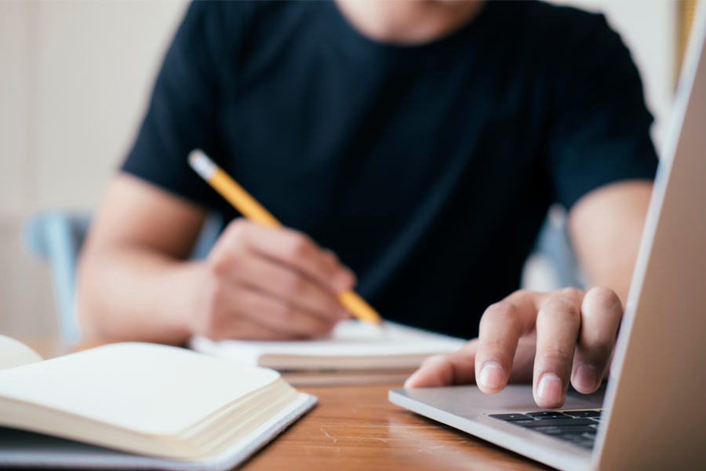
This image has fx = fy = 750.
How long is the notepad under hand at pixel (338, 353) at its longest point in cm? 17.3 centimeters
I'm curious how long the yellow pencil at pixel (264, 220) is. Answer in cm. 20.7 centimeters
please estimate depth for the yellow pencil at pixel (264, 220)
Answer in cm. 62.9 centimeters
